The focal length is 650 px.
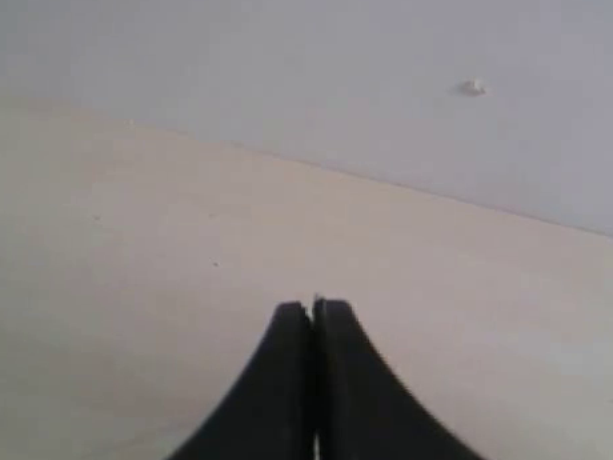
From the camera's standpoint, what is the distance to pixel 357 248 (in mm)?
578

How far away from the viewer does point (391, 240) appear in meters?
0.605

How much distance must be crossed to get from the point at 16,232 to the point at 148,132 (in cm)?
22.9

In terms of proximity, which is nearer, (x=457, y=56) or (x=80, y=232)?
(x=80, y=232)

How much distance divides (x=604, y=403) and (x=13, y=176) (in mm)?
486

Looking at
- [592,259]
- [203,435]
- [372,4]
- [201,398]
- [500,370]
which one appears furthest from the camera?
[592,259]

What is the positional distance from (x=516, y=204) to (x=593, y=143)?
98 millimetres

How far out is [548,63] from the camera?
61.3 centimetres

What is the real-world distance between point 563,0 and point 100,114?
468 mm

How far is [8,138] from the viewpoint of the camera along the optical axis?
0.601 m

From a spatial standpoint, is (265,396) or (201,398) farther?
(201,398)

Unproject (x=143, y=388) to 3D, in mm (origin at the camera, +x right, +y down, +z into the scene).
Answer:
(-93, 90, 384)

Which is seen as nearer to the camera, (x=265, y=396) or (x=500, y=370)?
(x=265, y=396)

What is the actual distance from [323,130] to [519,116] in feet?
0.639

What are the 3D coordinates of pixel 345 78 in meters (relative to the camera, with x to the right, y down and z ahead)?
(0.039, -0.150, 0.637)

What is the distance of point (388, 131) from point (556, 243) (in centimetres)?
20.4

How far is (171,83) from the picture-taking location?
660 mm

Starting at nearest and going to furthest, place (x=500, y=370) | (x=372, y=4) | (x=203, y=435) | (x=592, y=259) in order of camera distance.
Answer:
(x=203, y=435), (x=500, y=370), (x=372, y=4), (x=592, y=259)

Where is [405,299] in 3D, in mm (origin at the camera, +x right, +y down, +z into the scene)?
(79, 55, 528)

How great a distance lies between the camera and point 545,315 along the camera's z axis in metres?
0.557

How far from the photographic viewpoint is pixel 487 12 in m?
0.591

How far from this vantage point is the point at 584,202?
27.21 inches

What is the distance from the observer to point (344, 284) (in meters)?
0.526
